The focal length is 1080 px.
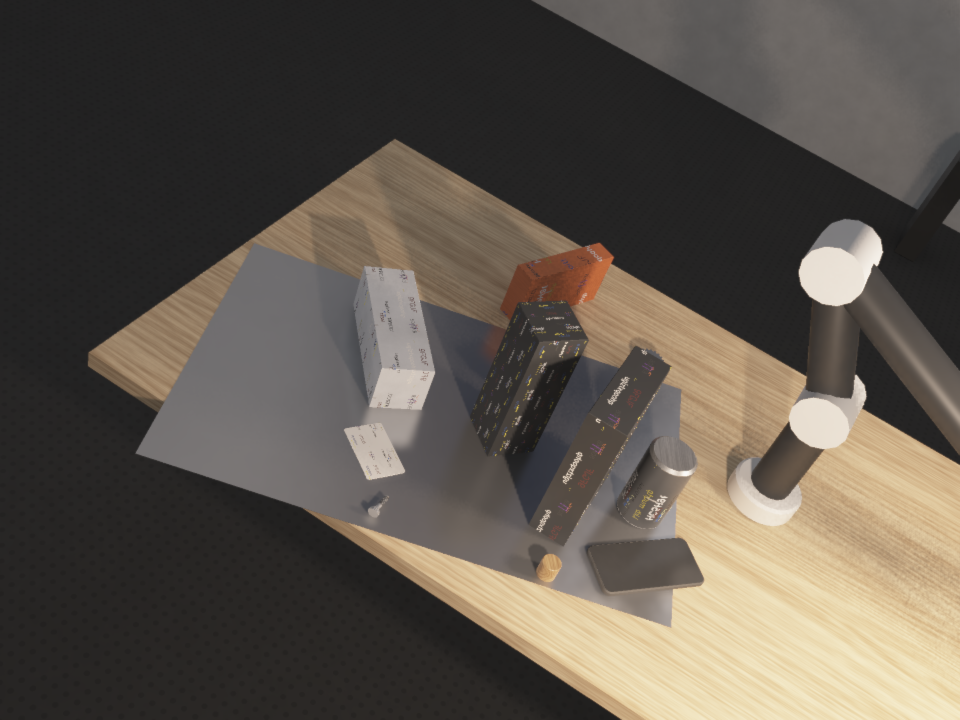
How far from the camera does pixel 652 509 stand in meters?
1.403

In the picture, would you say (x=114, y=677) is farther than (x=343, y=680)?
No

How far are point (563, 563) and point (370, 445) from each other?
0.290 m

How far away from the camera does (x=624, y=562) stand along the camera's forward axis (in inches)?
54.18

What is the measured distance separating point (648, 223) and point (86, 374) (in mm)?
1716

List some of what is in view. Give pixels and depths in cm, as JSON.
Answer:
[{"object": "can", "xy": [657, 482], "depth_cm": 137.1}, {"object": "box", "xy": [528, 376], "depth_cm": 134.5}]

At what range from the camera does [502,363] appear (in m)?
1.392

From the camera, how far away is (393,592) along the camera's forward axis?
206.4cm

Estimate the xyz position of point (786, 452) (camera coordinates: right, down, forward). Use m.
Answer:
(0.411, 0.124, 1.445)

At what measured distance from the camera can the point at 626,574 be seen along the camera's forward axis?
136.3 cm

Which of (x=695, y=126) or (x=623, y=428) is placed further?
(x=695, y=126)

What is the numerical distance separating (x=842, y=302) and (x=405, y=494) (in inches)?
22.92

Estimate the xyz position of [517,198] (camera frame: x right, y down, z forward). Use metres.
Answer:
(0.109, -0.468, 3.124)

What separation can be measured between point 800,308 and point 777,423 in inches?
61.75

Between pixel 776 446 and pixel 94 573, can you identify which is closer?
pixel 776 446

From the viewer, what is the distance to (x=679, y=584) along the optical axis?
4.517ft

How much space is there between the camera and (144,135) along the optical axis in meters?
2.831

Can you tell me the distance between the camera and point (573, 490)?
1.314 metres
